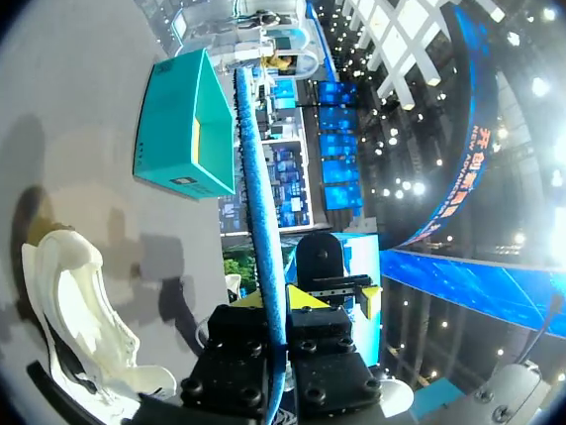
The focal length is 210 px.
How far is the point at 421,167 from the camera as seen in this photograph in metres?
4.293

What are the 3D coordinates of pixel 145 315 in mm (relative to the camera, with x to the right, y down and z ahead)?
(-273, 204, 313)

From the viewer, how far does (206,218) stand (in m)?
0.773

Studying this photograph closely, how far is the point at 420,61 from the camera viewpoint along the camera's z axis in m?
3.079

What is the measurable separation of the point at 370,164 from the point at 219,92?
6.638 m

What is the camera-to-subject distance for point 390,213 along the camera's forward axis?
5.599m

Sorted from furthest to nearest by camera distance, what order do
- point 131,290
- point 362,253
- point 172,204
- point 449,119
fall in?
point 449,119 → point 362,253 → point 172,204 → point 131,290

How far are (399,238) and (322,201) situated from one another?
2.697 m

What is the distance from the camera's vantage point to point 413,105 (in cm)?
404.3

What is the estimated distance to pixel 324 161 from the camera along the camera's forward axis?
6653mm

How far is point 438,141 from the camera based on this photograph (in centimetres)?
359.5

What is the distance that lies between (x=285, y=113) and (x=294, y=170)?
2025 mm

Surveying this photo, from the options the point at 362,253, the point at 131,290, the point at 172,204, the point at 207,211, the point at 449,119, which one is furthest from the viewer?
the point at 449,119

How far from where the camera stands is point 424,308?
4.088 m

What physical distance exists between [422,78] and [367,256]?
15.372 feet

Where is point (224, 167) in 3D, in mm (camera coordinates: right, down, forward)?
(-207, -156, 705)

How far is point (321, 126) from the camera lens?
6670mm

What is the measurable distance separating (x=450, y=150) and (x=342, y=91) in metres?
4.787

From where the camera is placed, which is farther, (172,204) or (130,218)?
(172,204)

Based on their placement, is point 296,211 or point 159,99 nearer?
point 159,99

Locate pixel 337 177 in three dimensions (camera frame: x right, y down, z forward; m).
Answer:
(1.805, -1.143, 6.691)

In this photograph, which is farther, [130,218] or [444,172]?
[444,172]

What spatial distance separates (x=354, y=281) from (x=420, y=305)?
579.8 cm
